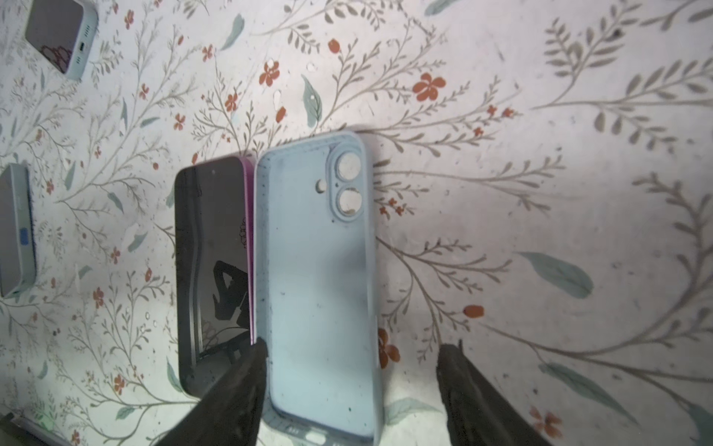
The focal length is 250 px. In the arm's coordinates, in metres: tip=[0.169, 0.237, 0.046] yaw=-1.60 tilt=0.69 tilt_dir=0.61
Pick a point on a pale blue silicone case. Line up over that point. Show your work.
Pale blue silicone case: pixel (315, 296)
Spot straight below the gripper: (385, 331)
Gap right in the image ≈ -0.041 m
Gap up in the image ≈ 0.013 m
Image right, in the arm's axes = (cos(yaw), sin(yaw)) = (cos(-1.60), sin(-1.60)) = (-0.029, -1.000)
Image up, in the arm's axes = (-sin(yaw), cos(yaw)) = (1.000, -0.029)
Move = gap right × image right + gap up × image up = -0.041 × (-0.029, -1.000) + 0.013 × (1.000, -0.029) = (0.014, 0.041) m
Goal = tip + move = (0.169, 0.237) + (0.014, 0.041) = (0.183, 0.278) m
Length of the move = √(0.014² + 0.041²) = 0.043 m
Already lined up (within 0.02 m)? 0.043 ≥ 0.02, so no
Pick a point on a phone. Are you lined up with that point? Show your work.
Phone: pixel (60, 31)
Spot straight below the gripper: (385, 331)
Gap right in the image ≈ -0.369 m
Gap up in the image ≈ 0.255 m
Image right, in the arm's axes = (cos(yaw), sin(yaw)) = (cos(-1.60), sin(-1.60)) = (-0.029, -1.000)
Image up, in the arm's axes = (-sin(yaw), cos(yaw)) = (1.000, -0.029)
Move = gap right × image right + gap up × image up = -0.369 × (-0.029, -1.000) + 0.255 × (1.000, -0.029) = (0.266, 0.362) m
Goal = tip + move = (0.169, 0.237) + (0.266, 0.362) = (0.435, 0.599) m
Length of the move = √(0.266² + 0.362²) = 0.449 m
Lined up (within 0.02 m)? 0.449 ≥ 0.02, so no
